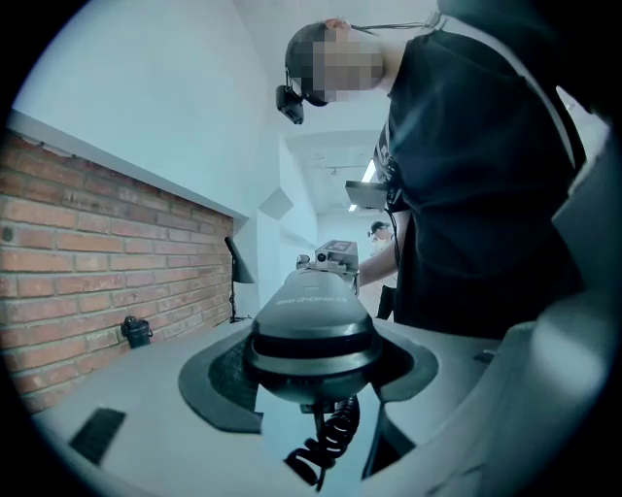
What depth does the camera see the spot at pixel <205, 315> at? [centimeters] 64.2 centimeters.
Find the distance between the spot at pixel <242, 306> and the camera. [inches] The depth is 36.1 inches.
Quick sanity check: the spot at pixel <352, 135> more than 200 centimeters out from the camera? no
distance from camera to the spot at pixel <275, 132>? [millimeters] Close to 967 millimeters.
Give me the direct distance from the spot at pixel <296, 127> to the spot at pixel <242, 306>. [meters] Close to 1.472 meters.
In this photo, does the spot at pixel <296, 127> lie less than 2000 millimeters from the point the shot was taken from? yes
